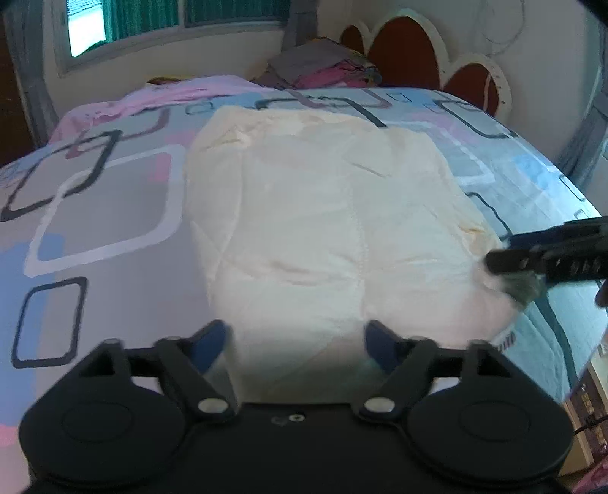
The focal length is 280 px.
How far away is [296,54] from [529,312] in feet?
5.776

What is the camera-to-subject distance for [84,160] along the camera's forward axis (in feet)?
1.316

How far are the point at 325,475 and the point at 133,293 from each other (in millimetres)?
260

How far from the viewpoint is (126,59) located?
1.193 m

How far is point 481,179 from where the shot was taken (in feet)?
1.347

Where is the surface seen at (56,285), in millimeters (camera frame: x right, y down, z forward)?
(-275, 30, 233)

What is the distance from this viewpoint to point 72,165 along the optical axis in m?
0.389

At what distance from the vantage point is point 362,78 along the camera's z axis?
128.3 cm

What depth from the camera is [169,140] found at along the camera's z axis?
1.436 feet

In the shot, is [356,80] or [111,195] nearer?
[111,195]

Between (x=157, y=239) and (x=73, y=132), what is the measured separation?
3.222ft

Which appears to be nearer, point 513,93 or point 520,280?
point 520,280

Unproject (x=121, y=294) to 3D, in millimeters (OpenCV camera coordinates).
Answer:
(-174, 35, 237)

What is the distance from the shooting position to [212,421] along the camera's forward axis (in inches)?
2.17

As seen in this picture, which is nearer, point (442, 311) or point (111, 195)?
point (442, 311)

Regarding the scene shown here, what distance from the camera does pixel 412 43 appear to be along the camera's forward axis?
1082mm

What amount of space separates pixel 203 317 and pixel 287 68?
162.7 cm
